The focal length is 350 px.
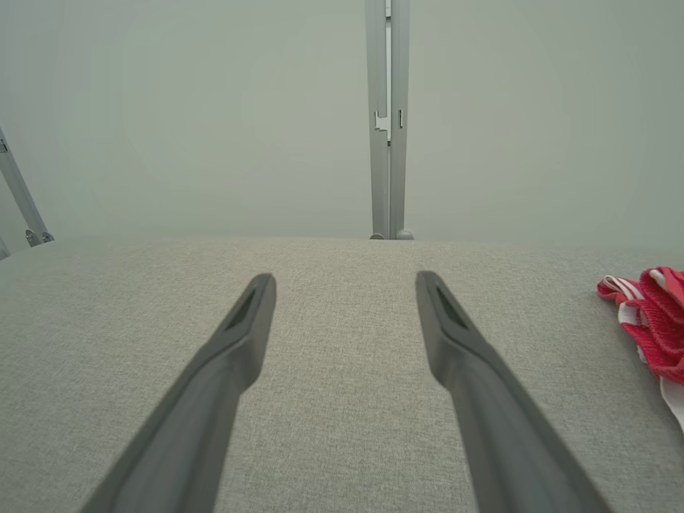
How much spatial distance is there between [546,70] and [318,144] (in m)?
0.445

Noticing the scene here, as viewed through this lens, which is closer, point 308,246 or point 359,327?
point 359,327

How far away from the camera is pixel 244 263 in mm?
443

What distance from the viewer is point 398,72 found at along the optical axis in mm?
667

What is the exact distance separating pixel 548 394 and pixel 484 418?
226mm

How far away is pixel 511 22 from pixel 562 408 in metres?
0.641

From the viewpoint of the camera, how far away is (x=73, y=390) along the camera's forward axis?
0.898 feet

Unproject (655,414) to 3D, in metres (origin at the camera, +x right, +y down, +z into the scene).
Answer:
(0.207, 0.104, 0.229)

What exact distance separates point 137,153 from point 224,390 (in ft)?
3.078

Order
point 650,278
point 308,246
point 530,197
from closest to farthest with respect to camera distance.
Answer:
point 650,278 < point 308,246 < point 530,197

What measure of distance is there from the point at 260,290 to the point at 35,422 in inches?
11.09

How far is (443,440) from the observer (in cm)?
22.3

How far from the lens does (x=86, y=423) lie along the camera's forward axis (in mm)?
247

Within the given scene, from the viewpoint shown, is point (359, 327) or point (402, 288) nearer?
point (359, 327)

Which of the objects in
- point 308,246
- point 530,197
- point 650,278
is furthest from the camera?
point 530,197

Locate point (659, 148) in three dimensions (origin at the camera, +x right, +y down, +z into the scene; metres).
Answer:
(0.589, -0.201, 0.646)

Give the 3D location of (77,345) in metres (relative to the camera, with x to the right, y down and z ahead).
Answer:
(-0.250, 0.084, 0.319)

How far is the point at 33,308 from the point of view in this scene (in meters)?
0.382

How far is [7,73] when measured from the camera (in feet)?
2.576

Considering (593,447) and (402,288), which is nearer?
(593,447)

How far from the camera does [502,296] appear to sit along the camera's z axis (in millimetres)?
349

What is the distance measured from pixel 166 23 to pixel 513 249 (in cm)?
76.9

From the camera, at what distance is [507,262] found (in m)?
0.413
